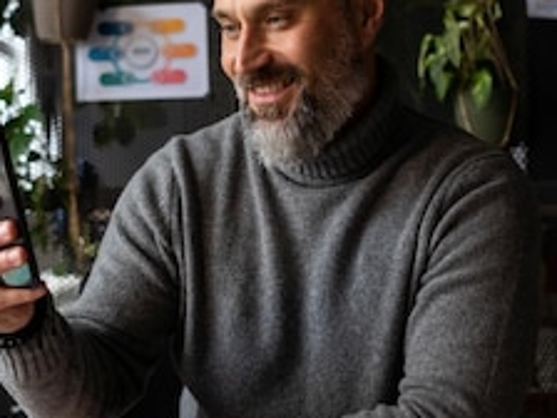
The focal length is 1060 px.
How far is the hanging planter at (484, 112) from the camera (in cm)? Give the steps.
Opposite edges: (453, 107), (516, 107)
Real size ≈ 15.4 cm
Apparent size = 516 − 453 = 63 px
Depth = focal length × real size ÷ apparent size = 1060 × 15.4 ÷ 63 = 259.1 cm
